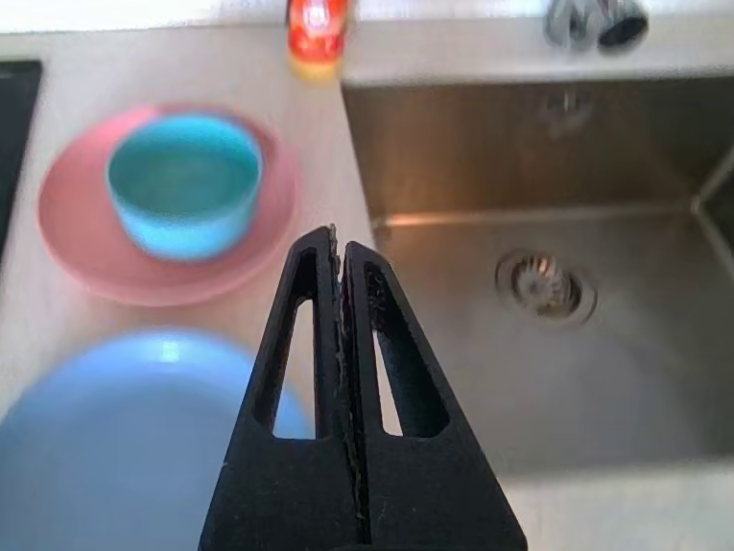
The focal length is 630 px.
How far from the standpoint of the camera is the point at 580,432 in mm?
664

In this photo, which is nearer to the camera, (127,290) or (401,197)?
(127,290)

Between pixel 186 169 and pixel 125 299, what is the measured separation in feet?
0.463

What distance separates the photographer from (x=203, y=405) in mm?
383

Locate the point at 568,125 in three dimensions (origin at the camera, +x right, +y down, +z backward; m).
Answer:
(0.218, -0.166, -0.728)

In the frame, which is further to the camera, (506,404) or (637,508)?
(506,404)

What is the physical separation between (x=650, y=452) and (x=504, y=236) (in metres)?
0.284

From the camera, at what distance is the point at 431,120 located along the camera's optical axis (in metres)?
0.683

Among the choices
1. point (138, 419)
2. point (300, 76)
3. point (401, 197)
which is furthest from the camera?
point (401, 197)

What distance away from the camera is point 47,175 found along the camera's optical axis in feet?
1.464

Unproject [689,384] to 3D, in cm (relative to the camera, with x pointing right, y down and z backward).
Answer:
(33.6, 11.5, -71.4)

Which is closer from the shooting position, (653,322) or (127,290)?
(127,290)

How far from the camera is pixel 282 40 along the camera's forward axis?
2.116ft

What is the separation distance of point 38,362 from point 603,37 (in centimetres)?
56.1

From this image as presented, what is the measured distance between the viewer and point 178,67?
59.5cm

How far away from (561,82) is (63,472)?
1.961 ft

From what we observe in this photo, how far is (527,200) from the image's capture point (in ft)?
2.622

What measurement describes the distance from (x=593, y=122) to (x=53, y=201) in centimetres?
57.3

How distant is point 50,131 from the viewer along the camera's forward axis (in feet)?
1.672

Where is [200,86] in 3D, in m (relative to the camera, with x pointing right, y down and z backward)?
(-0.160, -0.181, -0.580)

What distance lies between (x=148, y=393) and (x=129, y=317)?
6.3cm

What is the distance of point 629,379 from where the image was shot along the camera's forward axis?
0.707 metres

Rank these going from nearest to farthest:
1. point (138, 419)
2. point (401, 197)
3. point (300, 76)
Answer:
point (138, 419) → point (300, 76) → point (401, 197)
